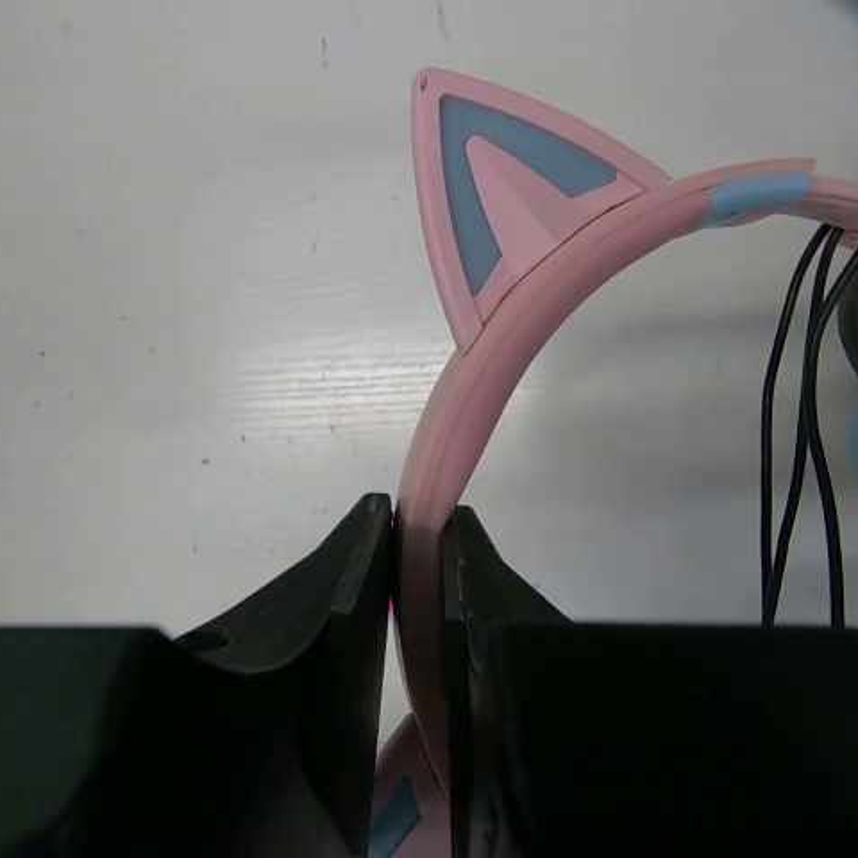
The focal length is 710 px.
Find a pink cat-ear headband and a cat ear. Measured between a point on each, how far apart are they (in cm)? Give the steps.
Pink cat-ear headband: at (542, 206), depth ≈ 13.1 cm
Cat ear: at (513, 174), depth ≈ 13.0 cm
Gap in the image plane ≈ 0.8 cm
Depth gap = 13.1 − 13.0 = 0.1 cm
Total distance = √(gap in the image plane² + depth gap²) = √(0.8² + 0.1²) = 0.8 cm
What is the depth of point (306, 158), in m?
0.373
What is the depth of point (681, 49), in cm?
34.1
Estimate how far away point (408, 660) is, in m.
0.132
